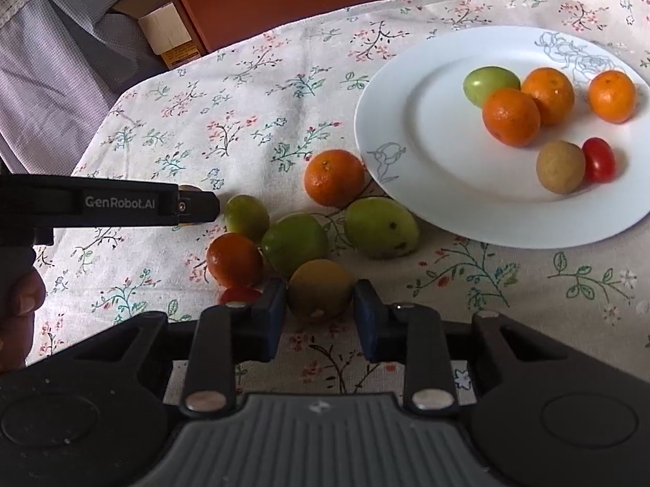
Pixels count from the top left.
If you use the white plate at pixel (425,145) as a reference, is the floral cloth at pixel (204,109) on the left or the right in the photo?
left

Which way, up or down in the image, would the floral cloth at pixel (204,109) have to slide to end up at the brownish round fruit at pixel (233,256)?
down

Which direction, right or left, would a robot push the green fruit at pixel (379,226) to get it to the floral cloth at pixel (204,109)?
left

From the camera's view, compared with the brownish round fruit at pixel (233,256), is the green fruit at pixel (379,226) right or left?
right

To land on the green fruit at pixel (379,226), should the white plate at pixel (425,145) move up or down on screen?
down

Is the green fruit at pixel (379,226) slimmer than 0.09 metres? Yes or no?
yes

